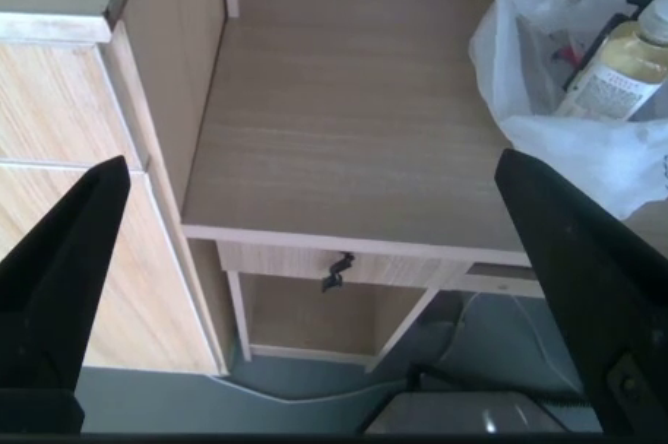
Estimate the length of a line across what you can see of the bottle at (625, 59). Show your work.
Actual size: about 6.4 cm
Endpoints: (604, 42), (659, 87)
Size in the image = sqrt((659 - 604)^2 + (87 - 42)^2) = 71 px
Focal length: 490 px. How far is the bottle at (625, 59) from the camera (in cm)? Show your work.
Distance = focal length * actual size / size in the image = 490 * 6.4 / 71 = 44.2 cm
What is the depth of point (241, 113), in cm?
58.1
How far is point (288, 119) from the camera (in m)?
0.576
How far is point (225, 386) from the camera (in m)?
1.098
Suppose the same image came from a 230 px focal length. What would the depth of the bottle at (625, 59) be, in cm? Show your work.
Distance = focal length * actual size / size in the image = 230 * 6.4 / 71 = 20.7 cm
